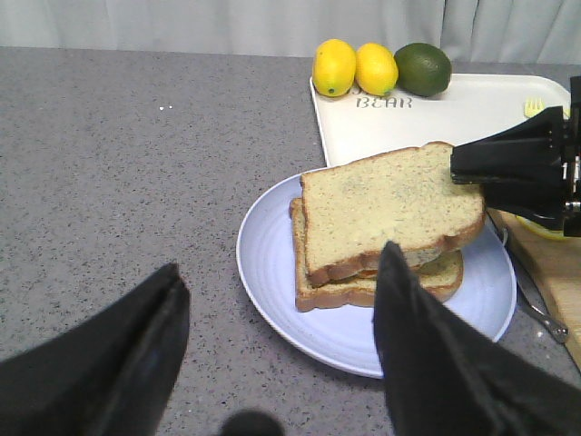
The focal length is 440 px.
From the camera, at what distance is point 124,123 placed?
55.6cm

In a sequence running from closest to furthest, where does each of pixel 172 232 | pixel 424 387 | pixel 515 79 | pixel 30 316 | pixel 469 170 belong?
pixel 424 387 → pixel 469 170 → pixel 30 316 → pixel 172 232 → pixel 515 79

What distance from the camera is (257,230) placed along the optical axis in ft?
1.30

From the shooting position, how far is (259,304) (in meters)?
0.32

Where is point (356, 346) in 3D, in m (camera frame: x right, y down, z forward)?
(0.048, 0.110, 0.331)

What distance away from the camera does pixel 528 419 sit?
0.06m

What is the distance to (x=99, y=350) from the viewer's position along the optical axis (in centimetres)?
7.4

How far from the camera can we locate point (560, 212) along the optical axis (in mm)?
311

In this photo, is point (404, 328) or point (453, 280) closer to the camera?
point (404, 328)

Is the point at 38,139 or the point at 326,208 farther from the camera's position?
the point at 38,139

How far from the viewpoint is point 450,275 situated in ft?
1.18

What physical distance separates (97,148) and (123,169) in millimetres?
54

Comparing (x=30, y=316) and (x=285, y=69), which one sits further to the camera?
(x=285, y=69)

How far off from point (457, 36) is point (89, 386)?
784mm

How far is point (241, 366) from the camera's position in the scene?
0.32 meters

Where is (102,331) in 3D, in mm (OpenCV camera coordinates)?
(-33, 24, 79)

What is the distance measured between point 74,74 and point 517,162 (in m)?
0.60

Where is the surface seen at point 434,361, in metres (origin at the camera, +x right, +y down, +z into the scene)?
(0.027, 0.031, 0.085)

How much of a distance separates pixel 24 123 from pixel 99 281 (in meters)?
0.29

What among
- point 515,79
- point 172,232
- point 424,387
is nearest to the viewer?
point 424,387

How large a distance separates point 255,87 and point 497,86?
36.7 centimetres

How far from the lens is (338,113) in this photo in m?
0.60

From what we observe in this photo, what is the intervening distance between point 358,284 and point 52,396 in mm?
301
